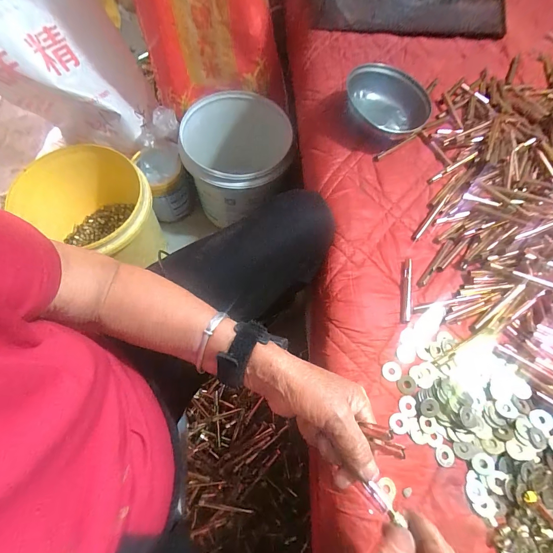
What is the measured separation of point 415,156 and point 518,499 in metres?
0.474

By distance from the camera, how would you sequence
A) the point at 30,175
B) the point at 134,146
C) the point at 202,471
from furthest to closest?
the point at 134,146 > the point at 30,175 > the point at 202,471

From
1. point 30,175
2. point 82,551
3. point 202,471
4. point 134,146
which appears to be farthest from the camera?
point 134,146

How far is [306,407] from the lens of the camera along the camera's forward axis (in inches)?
10.60

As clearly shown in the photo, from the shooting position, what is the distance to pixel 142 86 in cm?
111.9

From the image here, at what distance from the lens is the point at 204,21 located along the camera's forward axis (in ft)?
2.403

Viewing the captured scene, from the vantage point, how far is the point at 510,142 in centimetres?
51.3

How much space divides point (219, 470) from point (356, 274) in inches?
17.42

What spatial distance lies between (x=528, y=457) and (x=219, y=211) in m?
0.777

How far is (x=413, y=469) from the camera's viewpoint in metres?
0.353

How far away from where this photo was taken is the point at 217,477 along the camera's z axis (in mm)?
581

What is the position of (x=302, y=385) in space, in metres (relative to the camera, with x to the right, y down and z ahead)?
(0.022, 0.094, 0.276)

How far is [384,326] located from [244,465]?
0.379 meters

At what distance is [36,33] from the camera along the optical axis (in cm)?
73.4

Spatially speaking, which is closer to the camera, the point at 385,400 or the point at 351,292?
the point at 385,400

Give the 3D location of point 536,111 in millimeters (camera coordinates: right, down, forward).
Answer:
(471, -298, 578)

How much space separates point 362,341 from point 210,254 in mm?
229

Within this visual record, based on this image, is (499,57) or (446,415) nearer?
(446,415)

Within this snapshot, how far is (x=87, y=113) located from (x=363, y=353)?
0.927 m

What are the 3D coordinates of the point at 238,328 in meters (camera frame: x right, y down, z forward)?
(-0.037, 0.050, 0.309)

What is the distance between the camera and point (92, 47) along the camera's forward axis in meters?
1.016

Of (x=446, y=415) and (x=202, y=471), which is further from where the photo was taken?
(x=202, y=471)

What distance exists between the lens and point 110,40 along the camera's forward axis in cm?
98.8
